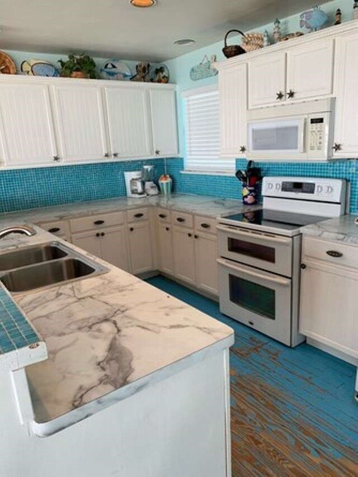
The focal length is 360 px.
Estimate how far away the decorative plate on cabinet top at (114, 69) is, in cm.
395.9
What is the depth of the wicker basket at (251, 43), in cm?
286.7
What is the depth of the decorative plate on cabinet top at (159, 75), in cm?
425.0
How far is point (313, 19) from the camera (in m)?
2.502
